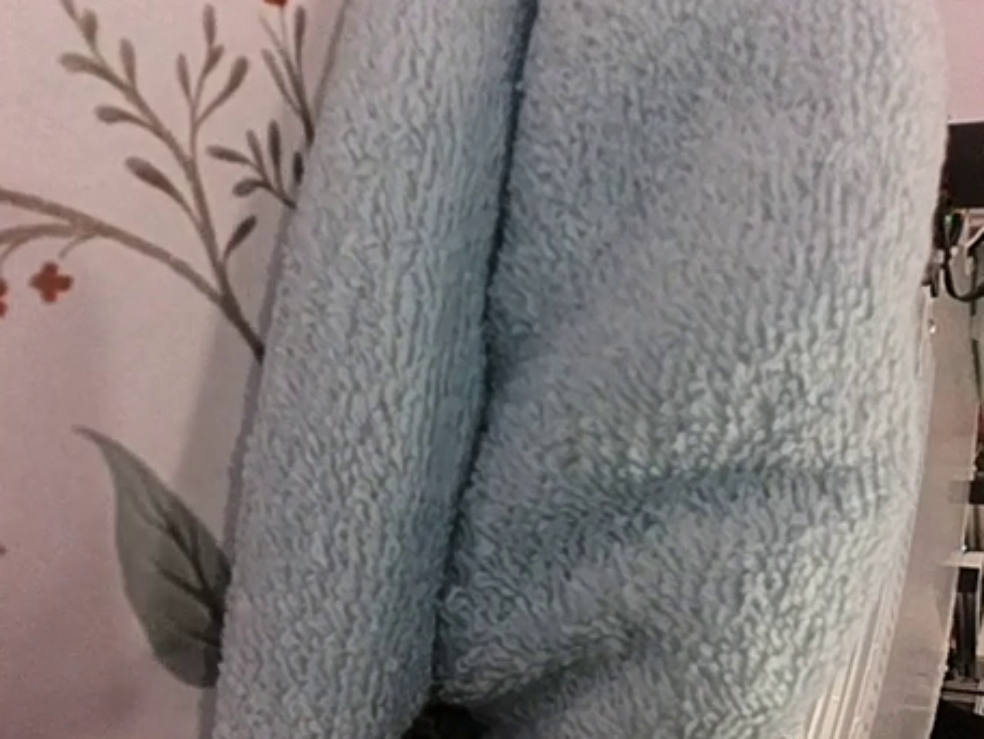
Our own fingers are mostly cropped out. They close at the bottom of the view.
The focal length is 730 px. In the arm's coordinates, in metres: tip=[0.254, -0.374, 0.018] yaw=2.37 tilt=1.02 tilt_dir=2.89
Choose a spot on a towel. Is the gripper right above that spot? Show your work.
Towel: at (371, 386)
Spot straight below the gripper: (473, 689)
Offset right in the picture ≈ -0.030 m
Offset up in the picture ≈ 0.049 m
Picture right, in the arm's axes = (cos(yaw), sin(yaw)) = (cos(2.37), sin(2.37)) = (-0.717, 0.697)
Picture up, in the arm's axes = (-sin(yaw), cos(yaw)) = (-0.697, -0.717)
Move = offset right × picture right + offset up × picture up = -0.030 × (-0.717, 0.697) + 0.049 × (-0.697, -0.717) = (-0.013, -0.056) m
Goal = tip + move = (0.254, -0.374) + (-0.013, -0.056) = (0.241, -0.430) m
Distance to move = √((-0.013)² + (-0.056)²) = 0.057 m
Lined up (within 0.02 m)? 0.057 ≥ 0.02, so no
